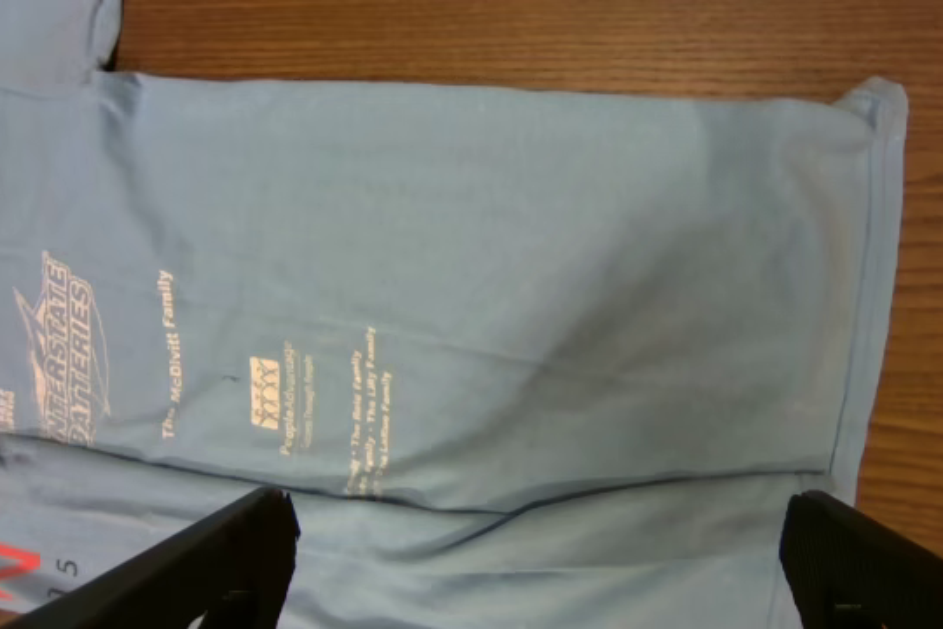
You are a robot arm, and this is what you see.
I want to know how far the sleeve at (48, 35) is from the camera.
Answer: From where the picture was taken, the sleeve at (48, 35) is about 315mm away.
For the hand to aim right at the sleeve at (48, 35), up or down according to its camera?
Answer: For the fingers to point right at the sleeve at (48, 35), the wrist-cam view says move up.
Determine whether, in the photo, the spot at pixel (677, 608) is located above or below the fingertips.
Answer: In the photo, the spot at pixel (677, 608) is below the fingertips.
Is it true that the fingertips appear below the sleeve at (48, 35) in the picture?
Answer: Yes.
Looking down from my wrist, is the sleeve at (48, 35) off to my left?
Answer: Yes.
